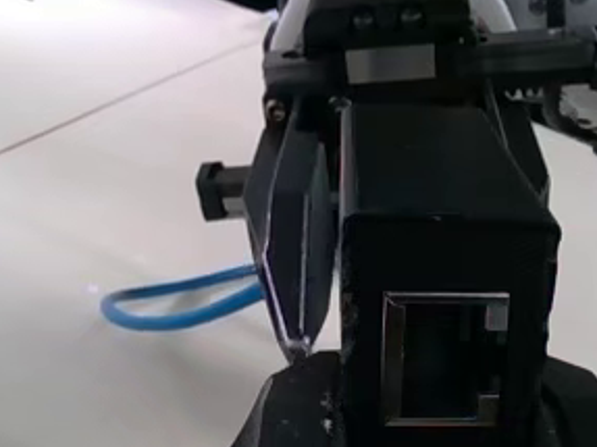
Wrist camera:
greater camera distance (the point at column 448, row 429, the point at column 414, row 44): point at column 414, row 44
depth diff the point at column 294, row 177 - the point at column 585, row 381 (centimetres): 8
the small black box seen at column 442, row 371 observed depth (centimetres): 8
